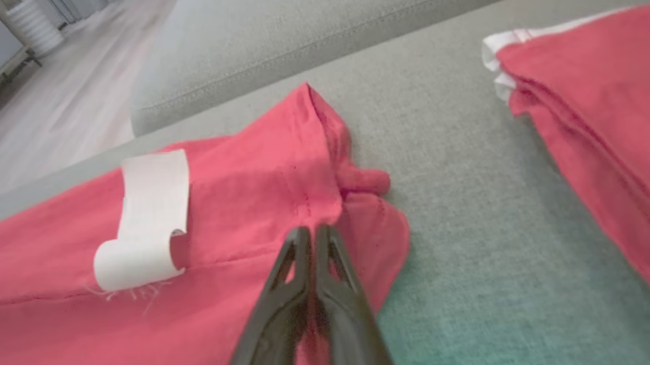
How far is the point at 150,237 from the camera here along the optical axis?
4.68 inches

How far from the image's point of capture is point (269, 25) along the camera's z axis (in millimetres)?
447

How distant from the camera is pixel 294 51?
0.425 m

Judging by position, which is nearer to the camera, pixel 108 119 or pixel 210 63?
pixel 210 63

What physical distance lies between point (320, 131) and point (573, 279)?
0.110 metres

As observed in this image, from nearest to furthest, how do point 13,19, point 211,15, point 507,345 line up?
point 507,345
point 211,15
point 13,19

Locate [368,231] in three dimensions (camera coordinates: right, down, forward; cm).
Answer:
(1.6, 1.8, 13.0)

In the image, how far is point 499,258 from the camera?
12.9 cm

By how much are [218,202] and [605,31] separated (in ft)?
0.538

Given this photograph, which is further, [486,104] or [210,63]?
[210,63]

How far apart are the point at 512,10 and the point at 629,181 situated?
0.751 ft

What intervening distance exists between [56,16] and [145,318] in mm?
4199

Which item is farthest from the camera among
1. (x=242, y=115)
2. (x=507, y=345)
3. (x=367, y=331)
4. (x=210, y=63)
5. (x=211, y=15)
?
(x=211, y=15)

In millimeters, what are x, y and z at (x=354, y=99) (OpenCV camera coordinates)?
(19, -54, 234)

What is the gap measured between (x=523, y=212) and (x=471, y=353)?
6.0cm

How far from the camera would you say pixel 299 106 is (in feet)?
0.619

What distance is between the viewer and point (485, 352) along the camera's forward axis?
11.0 centimetres

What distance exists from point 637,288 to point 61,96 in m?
2.296

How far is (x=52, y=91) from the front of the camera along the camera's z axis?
1940 mm

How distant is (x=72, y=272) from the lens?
12.7cm

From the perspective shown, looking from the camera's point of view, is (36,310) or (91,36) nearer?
(36,310)

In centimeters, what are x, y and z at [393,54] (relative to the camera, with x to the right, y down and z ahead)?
(5.0, -9.4, 26.9)

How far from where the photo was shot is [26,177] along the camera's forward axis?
1275mm
